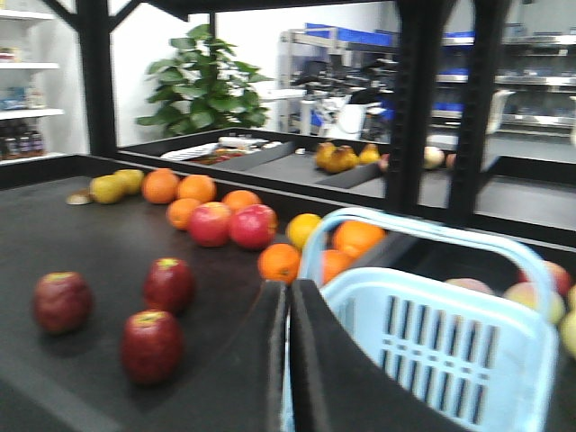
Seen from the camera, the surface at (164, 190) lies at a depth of 1161 mm.
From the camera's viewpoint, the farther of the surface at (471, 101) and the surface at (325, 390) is the surface at (471, 101).
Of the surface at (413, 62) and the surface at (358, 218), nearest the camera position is the surface at (358, 218).
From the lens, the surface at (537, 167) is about 1443 mm away.
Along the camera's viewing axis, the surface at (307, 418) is 74 mm out.
